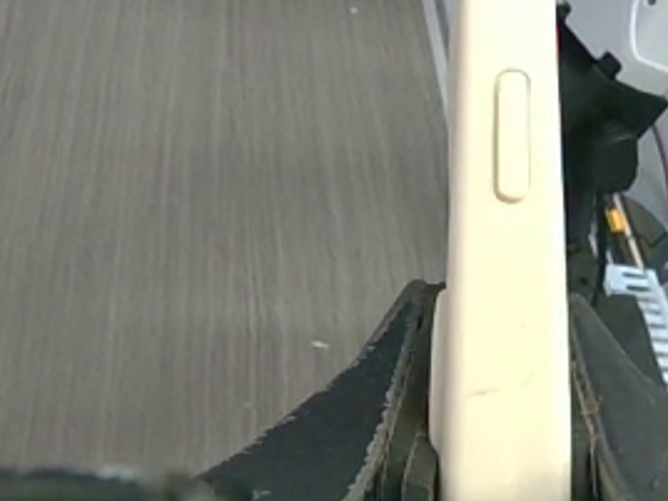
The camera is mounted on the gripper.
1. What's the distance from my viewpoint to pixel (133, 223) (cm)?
56 cm.
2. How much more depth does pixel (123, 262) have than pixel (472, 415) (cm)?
46 cm.
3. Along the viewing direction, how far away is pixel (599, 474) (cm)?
8 cm.
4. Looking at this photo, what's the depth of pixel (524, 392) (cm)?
9 cm.
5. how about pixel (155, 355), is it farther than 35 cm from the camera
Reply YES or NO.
YES.
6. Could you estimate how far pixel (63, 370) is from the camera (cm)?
49 cm.
